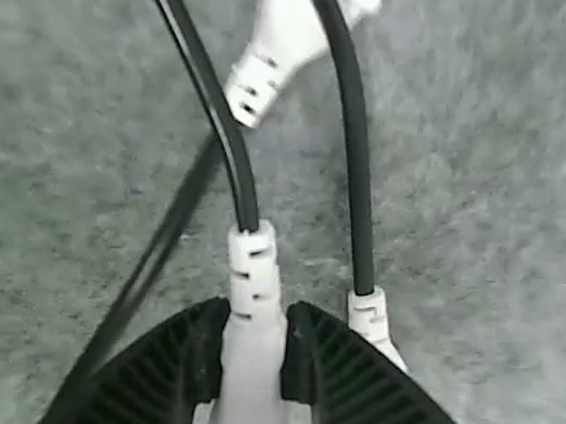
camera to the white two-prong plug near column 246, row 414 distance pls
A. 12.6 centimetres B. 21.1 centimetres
A
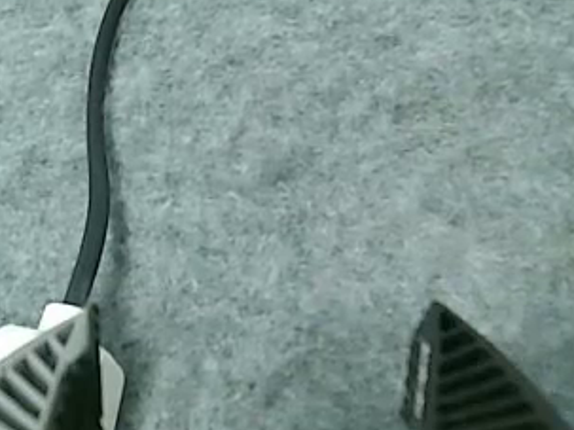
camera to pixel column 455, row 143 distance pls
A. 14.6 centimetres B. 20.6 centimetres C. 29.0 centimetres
B
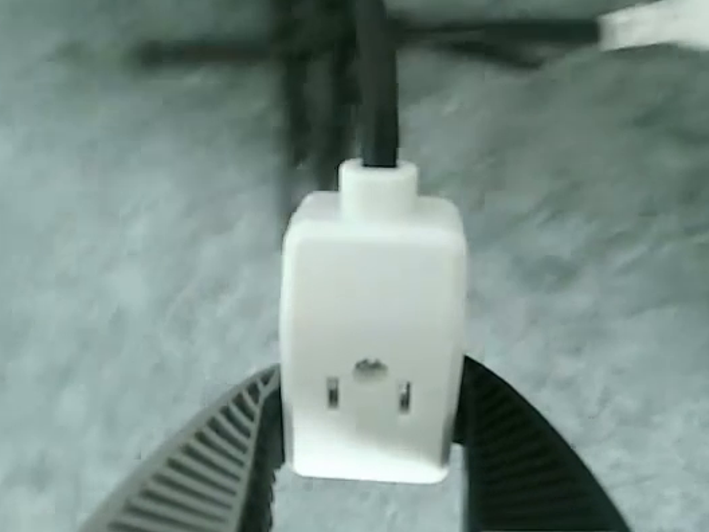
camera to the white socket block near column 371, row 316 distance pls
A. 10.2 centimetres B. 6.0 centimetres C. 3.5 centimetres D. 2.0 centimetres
A
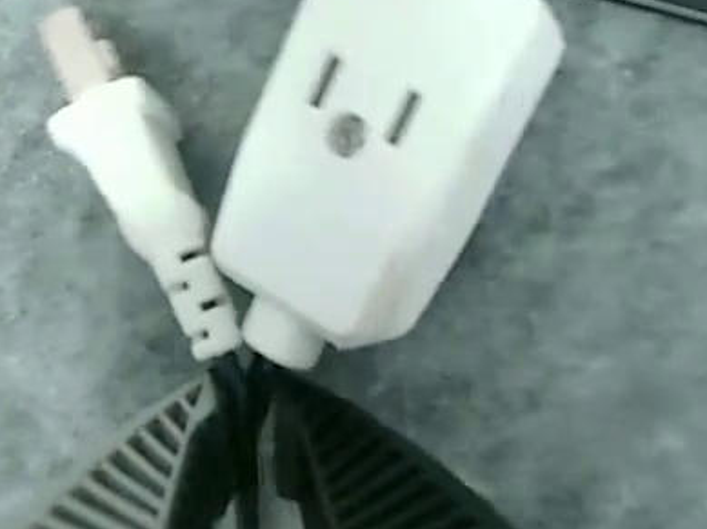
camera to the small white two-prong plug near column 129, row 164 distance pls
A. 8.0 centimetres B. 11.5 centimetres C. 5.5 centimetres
B
